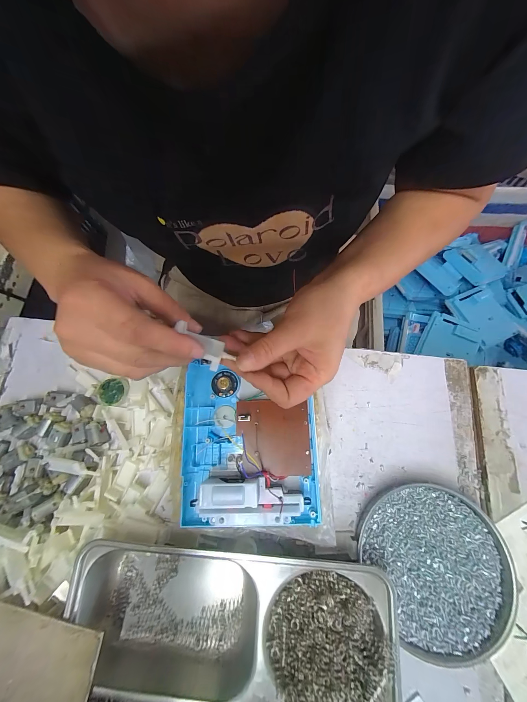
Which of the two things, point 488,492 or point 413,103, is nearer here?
point 413,103

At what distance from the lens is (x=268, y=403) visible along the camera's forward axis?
0.874 ft

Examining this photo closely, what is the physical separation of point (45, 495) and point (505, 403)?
51.6 cm

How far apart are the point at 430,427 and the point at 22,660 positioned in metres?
0.435

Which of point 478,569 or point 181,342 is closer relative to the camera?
point 181,342

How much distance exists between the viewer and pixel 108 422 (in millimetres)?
293

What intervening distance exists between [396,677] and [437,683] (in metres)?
0.074

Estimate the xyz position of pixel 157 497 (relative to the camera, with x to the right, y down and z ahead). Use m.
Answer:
(-0.116, 0.162, 0.280)

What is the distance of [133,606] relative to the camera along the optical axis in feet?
0.818

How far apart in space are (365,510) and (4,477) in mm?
394

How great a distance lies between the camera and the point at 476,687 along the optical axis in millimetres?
229

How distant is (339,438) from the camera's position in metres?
0.294

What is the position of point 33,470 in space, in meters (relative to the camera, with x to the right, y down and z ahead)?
(-0.256, 0.133, 0.283)

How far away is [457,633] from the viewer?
22.6 centimetres

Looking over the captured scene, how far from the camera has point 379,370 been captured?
31.2cm

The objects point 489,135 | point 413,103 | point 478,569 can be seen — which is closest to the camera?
point 413,103

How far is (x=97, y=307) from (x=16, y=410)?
0.859ft

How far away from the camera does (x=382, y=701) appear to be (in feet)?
0.654

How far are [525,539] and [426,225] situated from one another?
12.80 inches

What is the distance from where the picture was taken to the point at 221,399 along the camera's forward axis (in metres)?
0.278

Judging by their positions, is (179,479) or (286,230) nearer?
(286,230)

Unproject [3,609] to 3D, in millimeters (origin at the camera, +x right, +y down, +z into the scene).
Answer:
(-227, 226, 222)

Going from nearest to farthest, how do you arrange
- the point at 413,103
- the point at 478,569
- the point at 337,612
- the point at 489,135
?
the point at 413,103 → the point at 489,135 → the point at 337,612 → the point at 478,569
